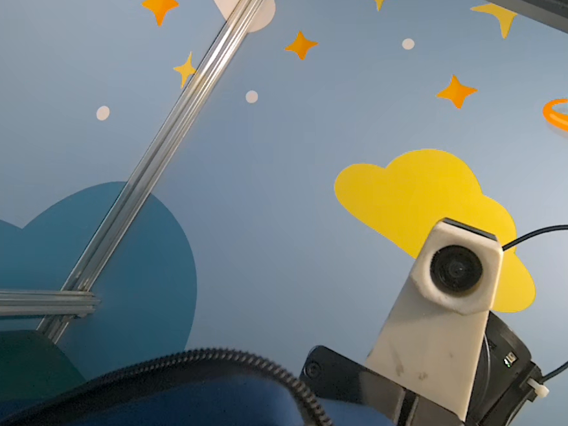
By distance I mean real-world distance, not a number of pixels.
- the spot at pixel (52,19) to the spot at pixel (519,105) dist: 70 centimetres
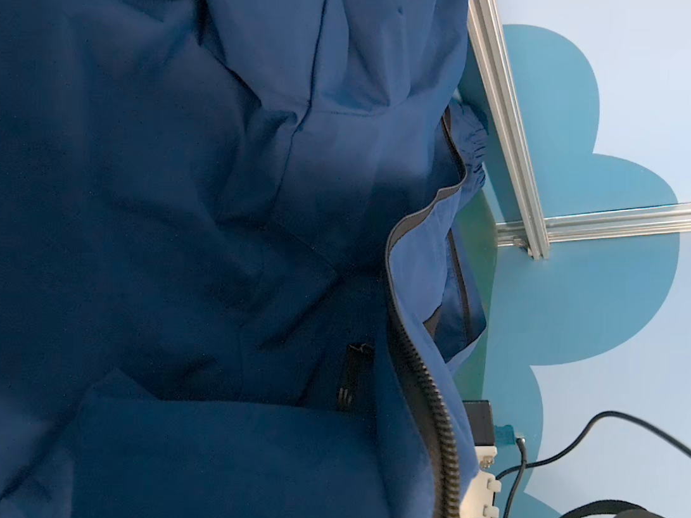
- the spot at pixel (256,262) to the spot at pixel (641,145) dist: 62 centimetres
